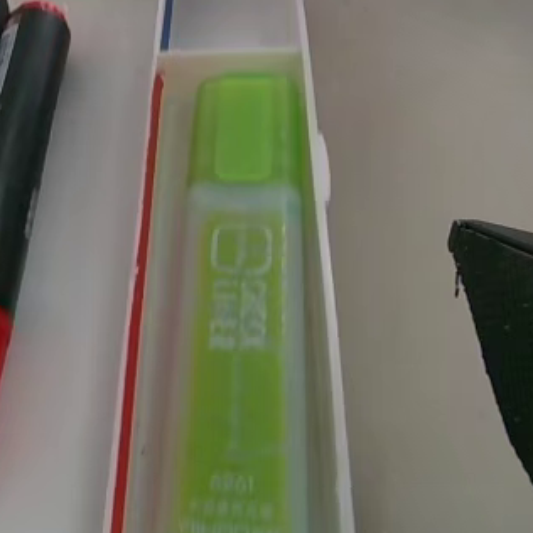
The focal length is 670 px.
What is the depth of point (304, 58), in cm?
16.4
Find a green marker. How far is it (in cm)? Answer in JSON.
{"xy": [238, 498], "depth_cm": 10.9}
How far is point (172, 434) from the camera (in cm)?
11.9
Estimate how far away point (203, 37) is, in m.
0.191
